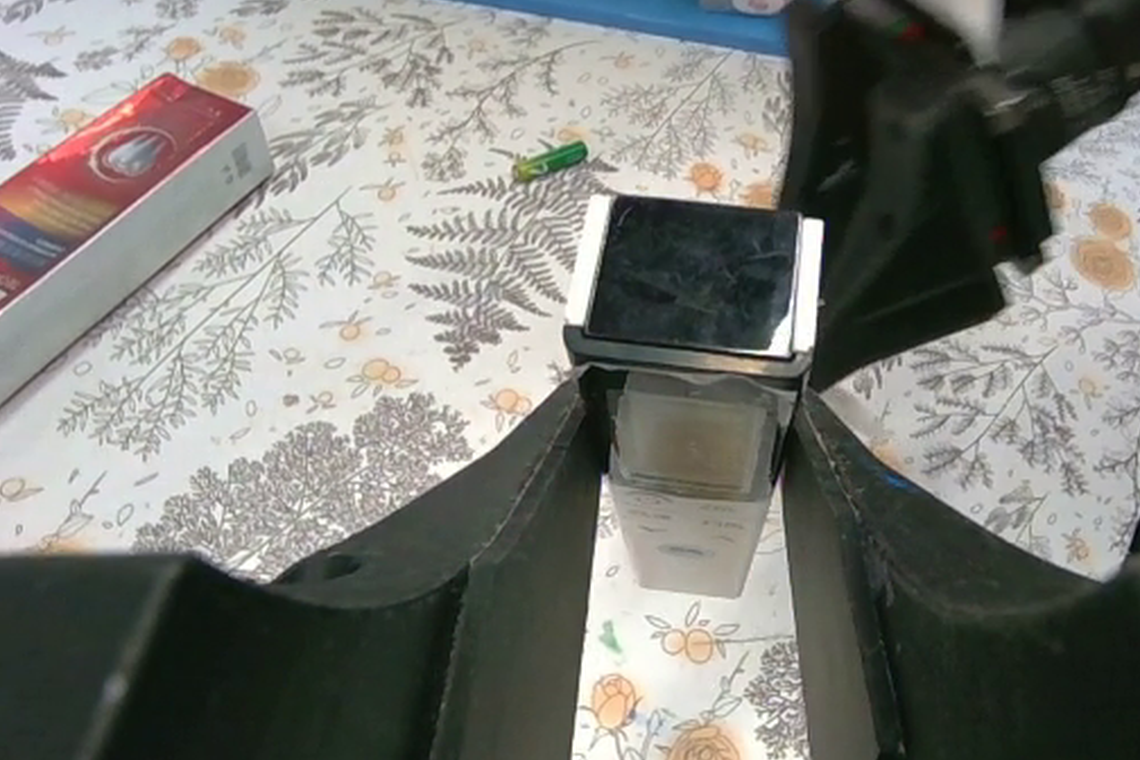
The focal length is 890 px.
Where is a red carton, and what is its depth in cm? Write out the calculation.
Position in the image: (121, 197)
Edge pixels: (39, 159), (143, 282)
Size in the image = sqrt((143 - 39)^2 + (282 - 159)^2) = 161 px
True size ≈ 6.8 cm
Depth = focal length * true size / size in the image = 890 * 6.8 / 161 = 37.6 cm
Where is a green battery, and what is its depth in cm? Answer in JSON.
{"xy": [568, 154], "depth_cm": 48.8}
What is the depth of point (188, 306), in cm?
39.7
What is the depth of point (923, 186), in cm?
23.7
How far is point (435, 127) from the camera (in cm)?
49.4
